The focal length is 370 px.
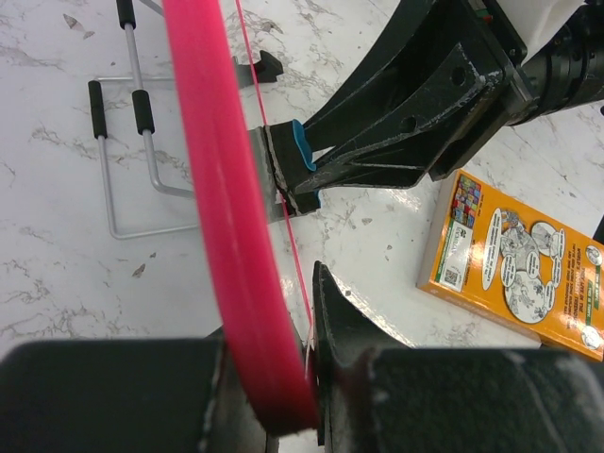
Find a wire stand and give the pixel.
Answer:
[143,112]

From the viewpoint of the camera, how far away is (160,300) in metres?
0.294

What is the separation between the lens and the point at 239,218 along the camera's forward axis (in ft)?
0.184

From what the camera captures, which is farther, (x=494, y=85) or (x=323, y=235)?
(x=323, y=235)

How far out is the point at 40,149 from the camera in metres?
0.305

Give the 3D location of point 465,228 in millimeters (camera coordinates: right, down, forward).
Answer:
(156, 1, 363)

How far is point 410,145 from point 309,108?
0.199m

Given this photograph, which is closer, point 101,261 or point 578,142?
point 101,261

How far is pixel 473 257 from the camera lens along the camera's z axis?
0.355 meters

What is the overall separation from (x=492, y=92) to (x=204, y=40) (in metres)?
0.140

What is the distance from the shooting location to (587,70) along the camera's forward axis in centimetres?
19.6

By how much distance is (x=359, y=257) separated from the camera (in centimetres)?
35.0

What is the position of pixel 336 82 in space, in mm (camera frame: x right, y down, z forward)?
(32, -161, 408)

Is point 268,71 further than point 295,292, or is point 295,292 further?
point 268,71

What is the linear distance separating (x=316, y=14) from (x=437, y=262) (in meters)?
0.317

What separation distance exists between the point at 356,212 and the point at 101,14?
31.7 cm

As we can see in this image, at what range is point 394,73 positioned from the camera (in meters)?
0.198

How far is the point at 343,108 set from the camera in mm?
213
